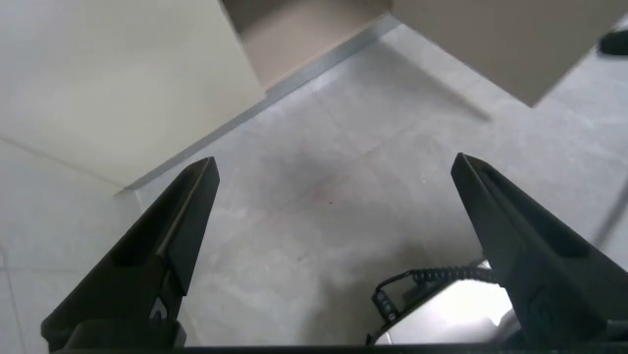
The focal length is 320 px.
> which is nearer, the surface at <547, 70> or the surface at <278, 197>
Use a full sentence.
Of the surface at <547, 70> and the surface at <278, 197>, the lower depth value goes to the surface at <547, 70>.
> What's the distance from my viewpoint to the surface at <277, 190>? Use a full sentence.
The surface at <277, 190> appears at a camera distance of 30 in.
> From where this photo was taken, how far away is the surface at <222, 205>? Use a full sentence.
The surface at <222, 205> lies at roughly 29 in from the camera.
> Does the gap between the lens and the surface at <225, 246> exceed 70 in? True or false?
false
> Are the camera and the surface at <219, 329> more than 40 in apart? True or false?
false
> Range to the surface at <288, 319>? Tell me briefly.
The scene depth at the surface at <288, 319> is 27 in.
